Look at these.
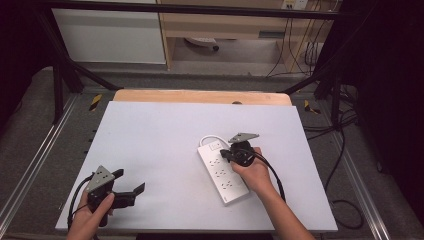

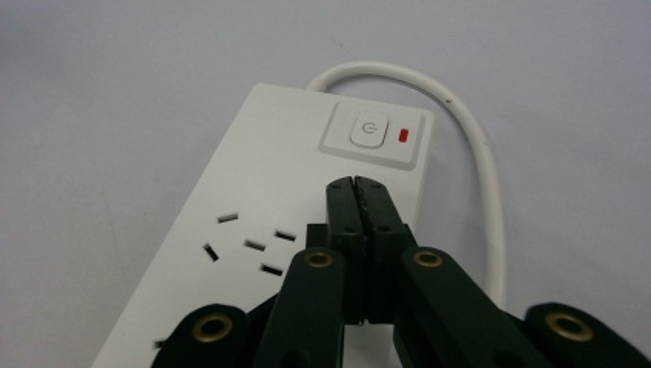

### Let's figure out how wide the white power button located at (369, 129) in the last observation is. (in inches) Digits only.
0.5

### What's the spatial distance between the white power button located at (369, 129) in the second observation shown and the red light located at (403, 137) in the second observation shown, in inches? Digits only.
0.5

